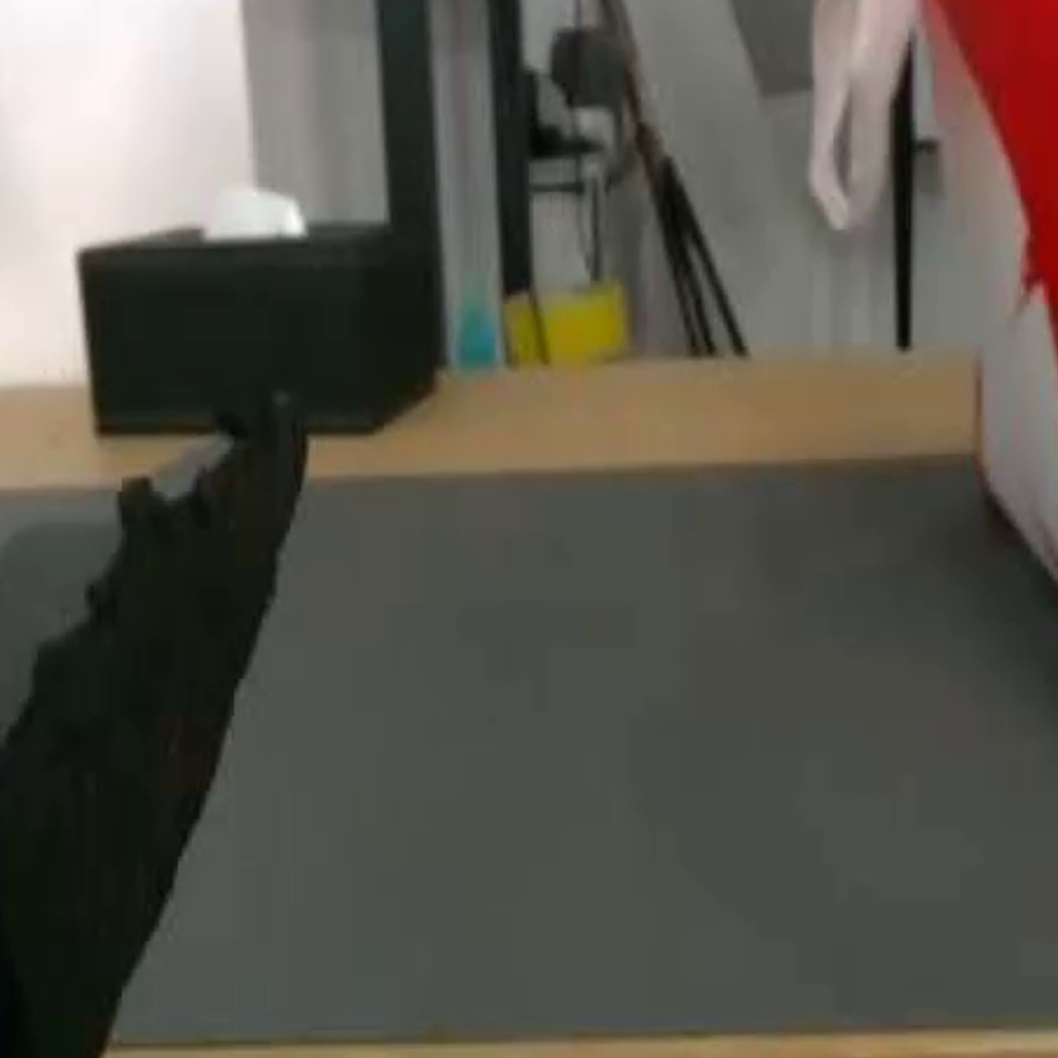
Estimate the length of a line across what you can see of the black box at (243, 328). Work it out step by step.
Real size ≈ 22.7 cm
Opposite edges: (85, 328), (441, 328)
Size in the image = 441 - 85 = 356 px
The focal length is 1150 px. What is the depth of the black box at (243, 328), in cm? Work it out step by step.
Depth = focal length * real size / size in the image = 1150 * 22.7 / 356 = 73.3 cm
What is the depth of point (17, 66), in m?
0.874
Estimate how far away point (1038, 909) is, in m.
0.292
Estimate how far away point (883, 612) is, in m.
0.452
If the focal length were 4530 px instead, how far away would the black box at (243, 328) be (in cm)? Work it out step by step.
Depth = focal length * real size / size in the image = 4530 * 22.7 / 356 = 288.9 cm
